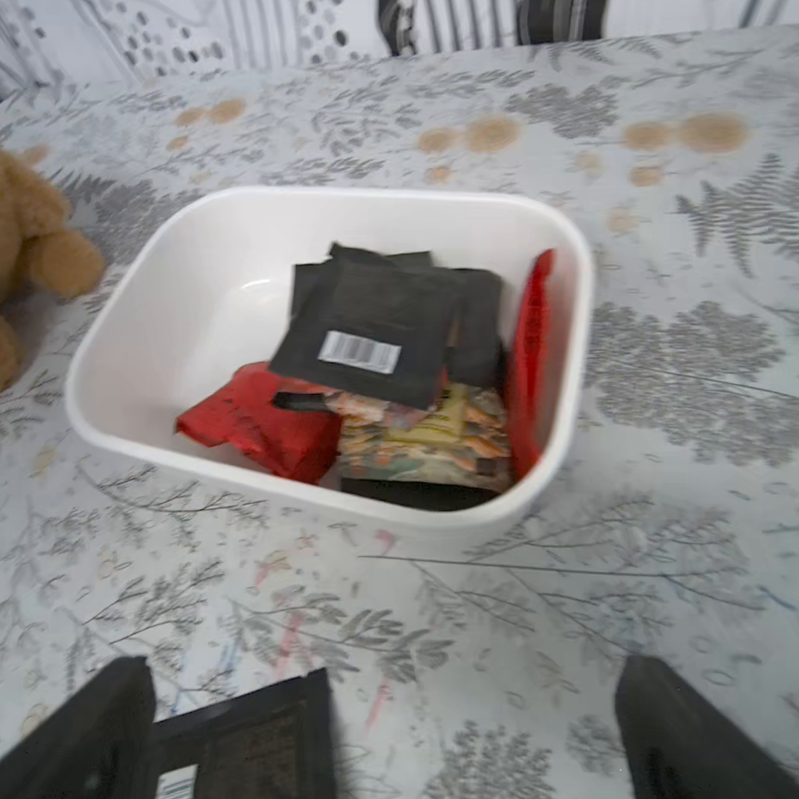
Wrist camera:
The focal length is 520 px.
**Using the camera's axis convention (x forward, y left, z up), give the vector in metres that goes from the gripper's fingertips to the black barcode-labelled sachet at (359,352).**
(0.146, 0.013, 0.067)

